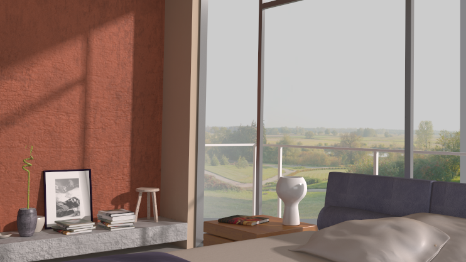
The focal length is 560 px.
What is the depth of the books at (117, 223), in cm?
544.3
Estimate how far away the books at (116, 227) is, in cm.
545.8
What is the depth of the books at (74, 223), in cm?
521.4
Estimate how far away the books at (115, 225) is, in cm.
546.3
